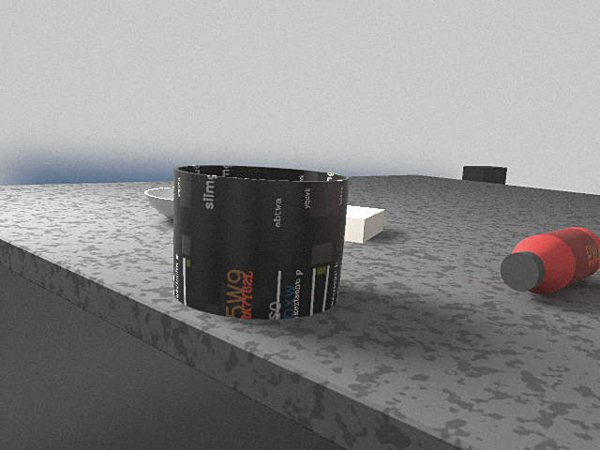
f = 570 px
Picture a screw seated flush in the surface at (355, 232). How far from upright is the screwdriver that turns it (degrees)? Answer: 90°.
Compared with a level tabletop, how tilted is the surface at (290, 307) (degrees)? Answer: 88°.
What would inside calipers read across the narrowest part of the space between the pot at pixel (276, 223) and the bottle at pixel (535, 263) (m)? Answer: 0.13 metres.
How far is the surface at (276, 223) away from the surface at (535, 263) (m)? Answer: 0.21 metres.
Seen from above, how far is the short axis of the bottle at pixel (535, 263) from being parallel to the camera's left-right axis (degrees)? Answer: 43°.
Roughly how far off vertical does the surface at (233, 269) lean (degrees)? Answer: 2°.
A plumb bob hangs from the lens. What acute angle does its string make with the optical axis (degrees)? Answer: 81°.
